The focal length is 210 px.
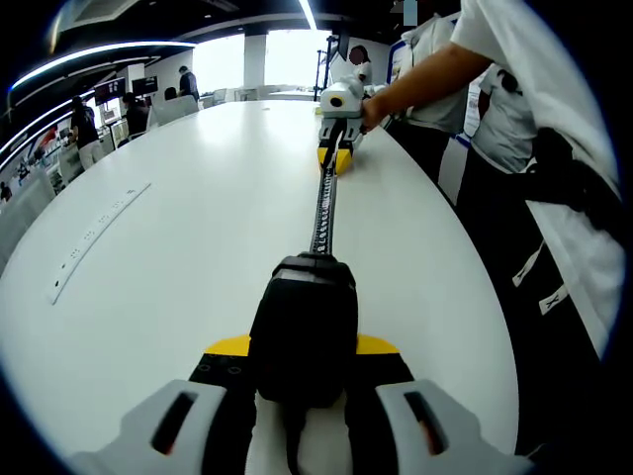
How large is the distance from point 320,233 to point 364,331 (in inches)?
4.46

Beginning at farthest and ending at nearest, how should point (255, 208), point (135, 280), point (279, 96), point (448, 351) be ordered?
point (279, 96) > point (255, 208) > point (135, 280) > point (448, 351)

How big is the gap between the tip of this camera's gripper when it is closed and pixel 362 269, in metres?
0.103

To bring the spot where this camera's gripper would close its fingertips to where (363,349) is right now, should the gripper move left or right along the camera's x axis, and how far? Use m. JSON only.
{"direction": "right", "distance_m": 0.023}

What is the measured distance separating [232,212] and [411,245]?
227mm

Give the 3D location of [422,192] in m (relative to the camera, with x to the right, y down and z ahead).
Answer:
(0.211, -0.091, 0.345)

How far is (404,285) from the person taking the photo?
190 millimetres

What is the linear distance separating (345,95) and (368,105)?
90mm

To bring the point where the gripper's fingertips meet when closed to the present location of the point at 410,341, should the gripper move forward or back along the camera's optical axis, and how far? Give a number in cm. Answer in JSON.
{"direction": "forward", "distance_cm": 3.0}

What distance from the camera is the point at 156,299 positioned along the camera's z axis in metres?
0.151

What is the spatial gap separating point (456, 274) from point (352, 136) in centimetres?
28.2

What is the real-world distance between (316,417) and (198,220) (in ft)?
0.805

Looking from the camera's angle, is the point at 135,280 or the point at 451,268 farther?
the point at 451,268

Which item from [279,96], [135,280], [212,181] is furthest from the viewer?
[279,96]

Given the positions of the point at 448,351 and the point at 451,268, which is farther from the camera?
the point at 451,268

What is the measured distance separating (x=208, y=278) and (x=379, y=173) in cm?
35.2

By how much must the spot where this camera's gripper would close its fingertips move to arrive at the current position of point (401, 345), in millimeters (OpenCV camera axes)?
(71, 27, 28)

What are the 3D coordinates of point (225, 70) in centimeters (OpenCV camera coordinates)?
(-217.3, -433.5, 366.4)

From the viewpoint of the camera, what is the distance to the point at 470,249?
238 mm

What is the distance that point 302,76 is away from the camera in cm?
379.3

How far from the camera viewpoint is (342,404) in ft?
0.361

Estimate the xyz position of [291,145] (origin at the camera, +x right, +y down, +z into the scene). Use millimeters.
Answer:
(-46, -228, 465)

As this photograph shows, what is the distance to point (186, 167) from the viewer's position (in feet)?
1.175

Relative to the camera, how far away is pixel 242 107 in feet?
3.622

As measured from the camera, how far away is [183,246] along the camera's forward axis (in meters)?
0.202

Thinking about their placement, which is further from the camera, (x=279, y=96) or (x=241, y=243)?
(x=279, y=96)

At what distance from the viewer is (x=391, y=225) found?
10.20 inches
